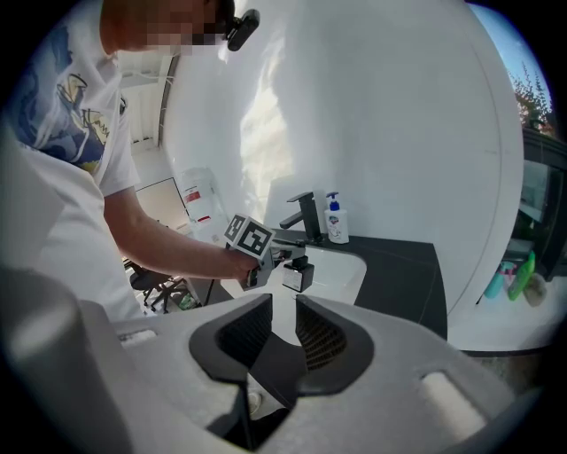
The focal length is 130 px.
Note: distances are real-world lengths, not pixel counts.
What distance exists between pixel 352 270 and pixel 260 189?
0.536 m

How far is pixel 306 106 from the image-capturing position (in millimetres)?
345

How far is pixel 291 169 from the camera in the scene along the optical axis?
0.493 metres

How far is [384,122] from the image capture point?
24.8cm

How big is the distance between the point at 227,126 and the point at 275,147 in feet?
1.200

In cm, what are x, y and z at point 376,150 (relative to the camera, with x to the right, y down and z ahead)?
(25.2, -21.6, 29.7)

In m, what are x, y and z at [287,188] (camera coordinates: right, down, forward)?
(0.011, -0.167, 0.546)

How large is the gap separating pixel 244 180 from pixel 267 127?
0.313 metres

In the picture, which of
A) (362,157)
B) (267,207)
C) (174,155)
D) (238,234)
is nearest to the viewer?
(238,234)

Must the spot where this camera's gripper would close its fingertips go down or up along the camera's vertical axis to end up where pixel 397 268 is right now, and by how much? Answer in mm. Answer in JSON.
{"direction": "down", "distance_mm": 47}

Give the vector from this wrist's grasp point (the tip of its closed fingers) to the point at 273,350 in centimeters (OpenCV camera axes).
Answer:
(-1.4, 17.0, 8.7)

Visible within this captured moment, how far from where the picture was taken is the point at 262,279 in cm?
30.1

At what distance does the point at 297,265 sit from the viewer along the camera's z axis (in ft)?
1.149

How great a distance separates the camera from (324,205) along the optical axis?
479 mm

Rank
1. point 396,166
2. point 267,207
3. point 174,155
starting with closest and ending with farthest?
point 396,166
point 267,207
point 174,155

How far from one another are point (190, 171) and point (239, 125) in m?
0.566

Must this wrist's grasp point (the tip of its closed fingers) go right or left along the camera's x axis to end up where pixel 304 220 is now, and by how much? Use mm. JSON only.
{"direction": "right", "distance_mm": 76}

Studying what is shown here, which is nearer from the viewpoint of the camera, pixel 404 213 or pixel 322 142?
pixel 404 213

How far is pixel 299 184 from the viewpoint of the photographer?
1.657 ft

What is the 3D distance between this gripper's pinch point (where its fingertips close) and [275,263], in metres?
0.200

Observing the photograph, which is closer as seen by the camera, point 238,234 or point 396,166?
point 238,234

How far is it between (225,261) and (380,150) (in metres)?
0.474

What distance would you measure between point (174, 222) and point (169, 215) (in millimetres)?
177

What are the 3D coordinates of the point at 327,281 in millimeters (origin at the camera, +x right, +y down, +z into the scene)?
(138, 173, 409)

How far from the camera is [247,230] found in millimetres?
248

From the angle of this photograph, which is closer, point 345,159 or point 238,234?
point 238,234

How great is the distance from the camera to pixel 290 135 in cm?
42.6
